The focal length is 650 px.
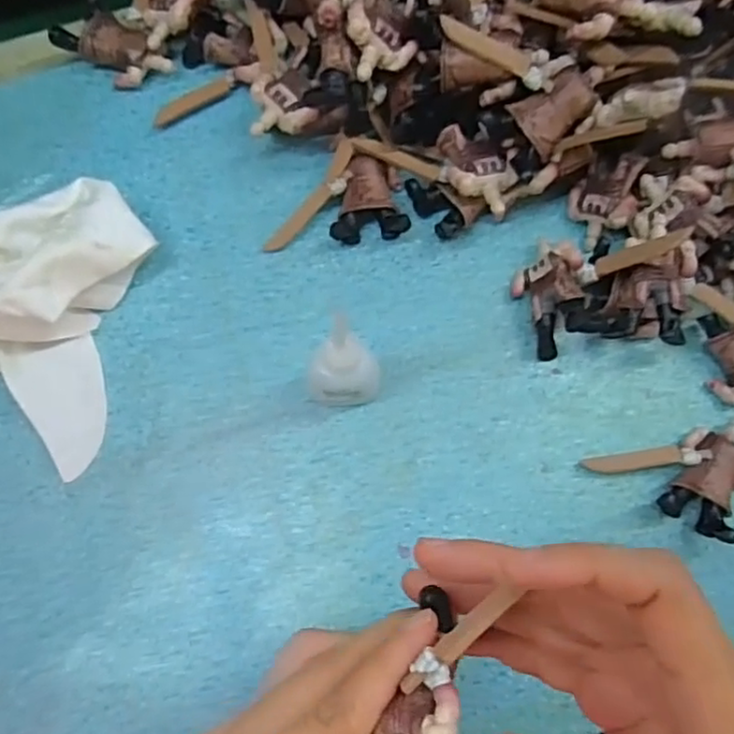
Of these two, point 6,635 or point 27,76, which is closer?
point 6,635

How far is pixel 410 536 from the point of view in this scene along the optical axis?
0.310m

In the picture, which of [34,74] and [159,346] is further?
[34,74]

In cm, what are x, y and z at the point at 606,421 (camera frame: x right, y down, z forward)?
(12.1, 2.9, 32.6)

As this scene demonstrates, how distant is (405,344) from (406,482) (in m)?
0.071

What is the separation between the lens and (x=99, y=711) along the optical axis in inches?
11.10

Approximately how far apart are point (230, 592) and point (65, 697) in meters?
0.086

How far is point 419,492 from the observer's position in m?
0.316

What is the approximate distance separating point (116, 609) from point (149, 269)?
169 mm

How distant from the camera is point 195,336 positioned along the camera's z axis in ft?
1.095

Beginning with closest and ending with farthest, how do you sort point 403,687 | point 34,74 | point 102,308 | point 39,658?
point 403,687, point 39,658, point 102,308, point 34,74

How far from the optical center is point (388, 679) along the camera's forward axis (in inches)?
6.94

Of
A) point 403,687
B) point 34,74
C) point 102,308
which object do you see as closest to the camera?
point 403,687

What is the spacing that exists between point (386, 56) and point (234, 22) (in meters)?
0.099

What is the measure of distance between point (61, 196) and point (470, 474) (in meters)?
0.241

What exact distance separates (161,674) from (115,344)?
6.34 inches

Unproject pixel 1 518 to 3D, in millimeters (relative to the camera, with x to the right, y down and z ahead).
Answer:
(-176, 74, 311)

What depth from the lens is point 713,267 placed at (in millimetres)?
335

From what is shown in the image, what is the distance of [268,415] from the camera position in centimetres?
32.5

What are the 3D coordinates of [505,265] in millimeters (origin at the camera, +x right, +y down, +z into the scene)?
(73, -51, 347)

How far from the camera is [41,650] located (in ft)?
0.954

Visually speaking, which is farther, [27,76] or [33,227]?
[27,76]

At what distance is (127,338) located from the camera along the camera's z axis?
1.091 feet
